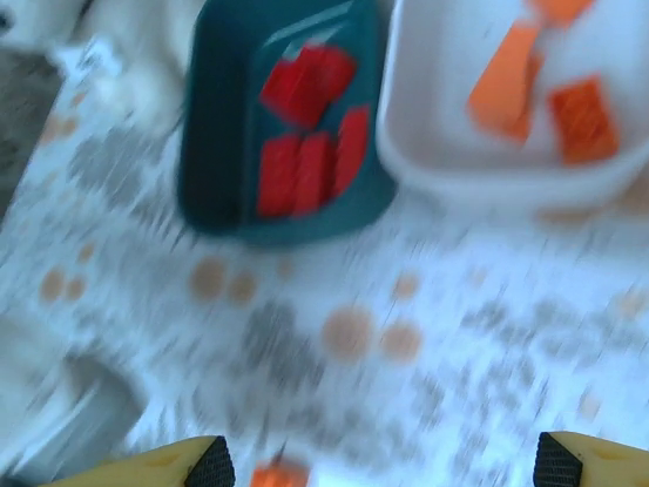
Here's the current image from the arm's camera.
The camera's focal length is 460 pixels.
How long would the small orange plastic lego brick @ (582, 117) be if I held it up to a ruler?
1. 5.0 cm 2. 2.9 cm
1
